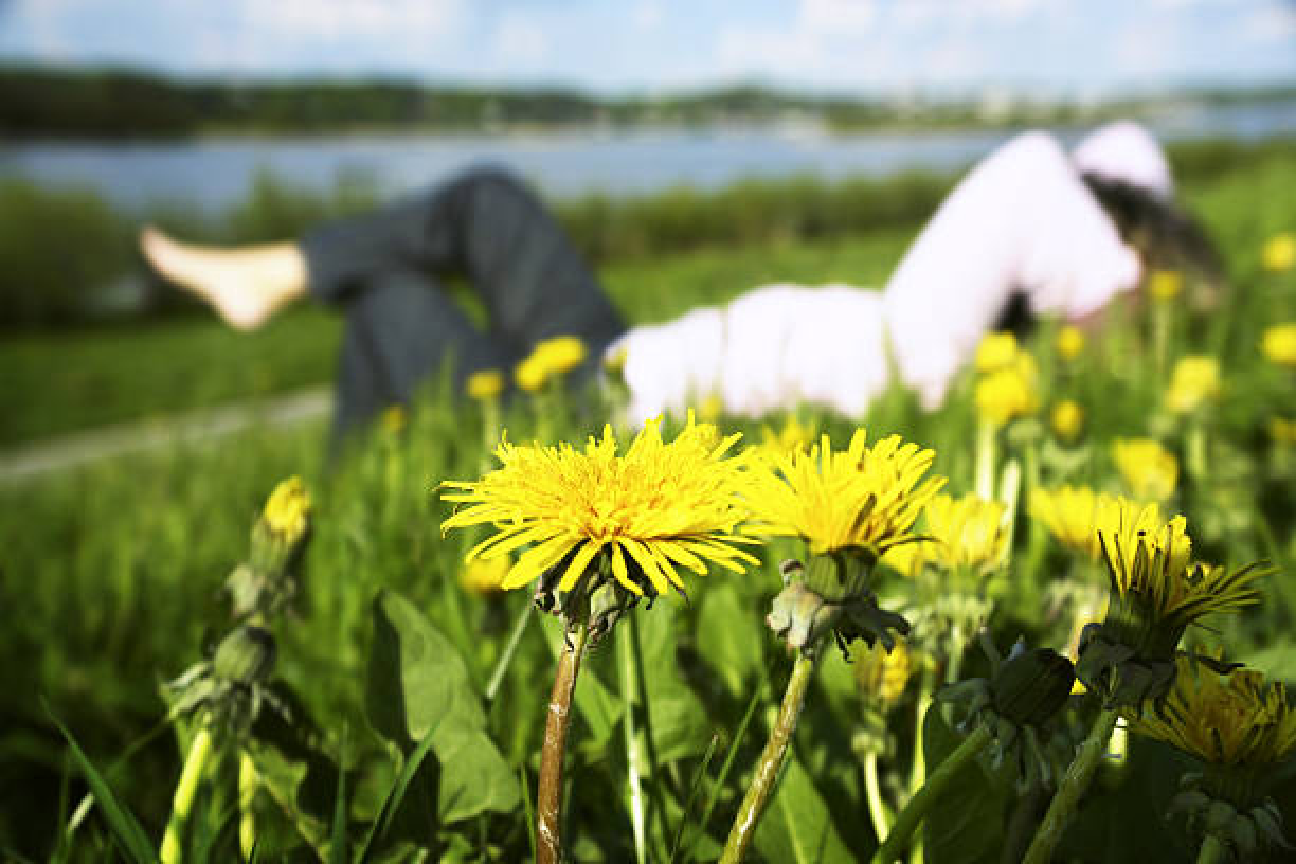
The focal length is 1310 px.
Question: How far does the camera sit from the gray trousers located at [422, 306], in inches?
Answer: Approximately 77.7 inches.

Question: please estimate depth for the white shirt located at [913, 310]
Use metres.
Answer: Looks like 1.677 metres.

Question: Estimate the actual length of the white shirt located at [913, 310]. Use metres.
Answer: Maybe 0.747 metres.

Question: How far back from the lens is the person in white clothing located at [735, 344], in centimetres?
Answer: The depth is 169.9 centimetres.

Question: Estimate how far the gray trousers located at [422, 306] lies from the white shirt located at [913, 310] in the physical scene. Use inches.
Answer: Roughly 29.2 inches in a straight line.

